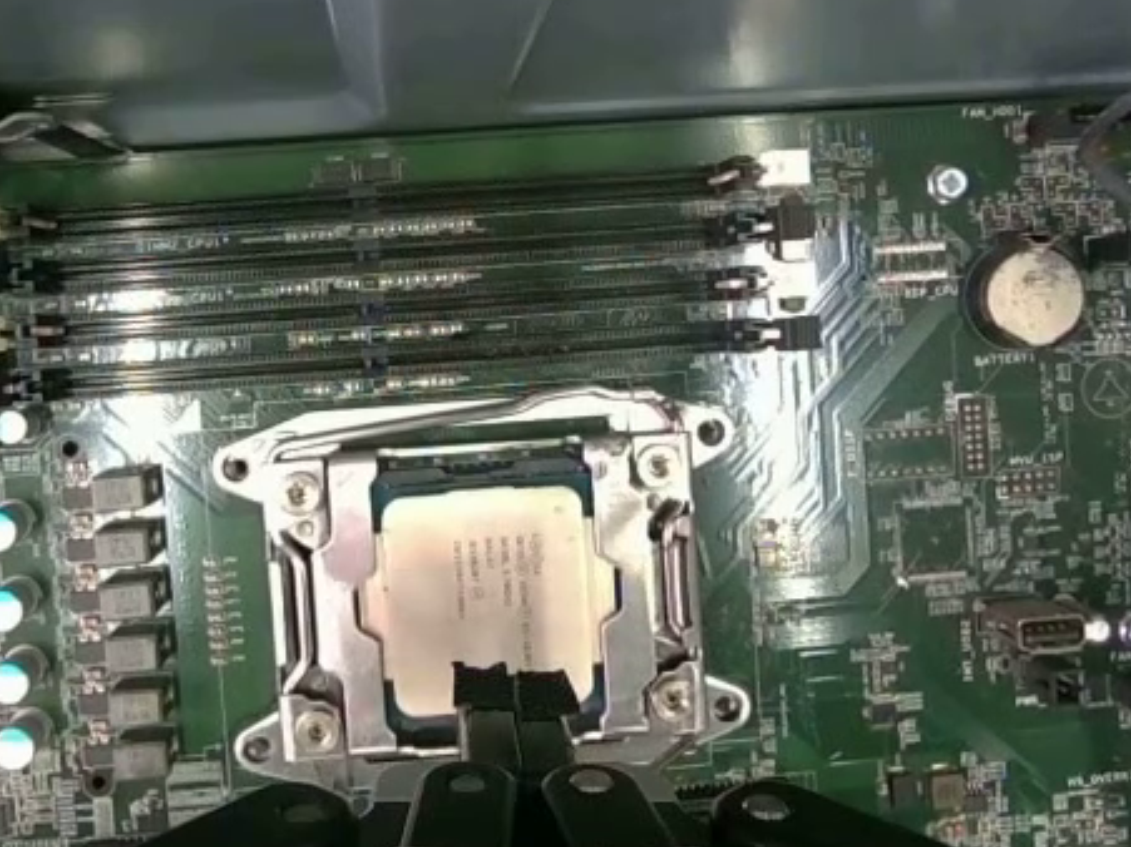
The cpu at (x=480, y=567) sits 192 mm from the camera.
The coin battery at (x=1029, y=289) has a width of 23 mm.
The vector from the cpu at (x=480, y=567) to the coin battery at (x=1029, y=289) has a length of 123 mm.
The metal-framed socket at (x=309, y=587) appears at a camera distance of 193 mm.
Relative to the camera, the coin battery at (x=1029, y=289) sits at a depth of 198 mm.
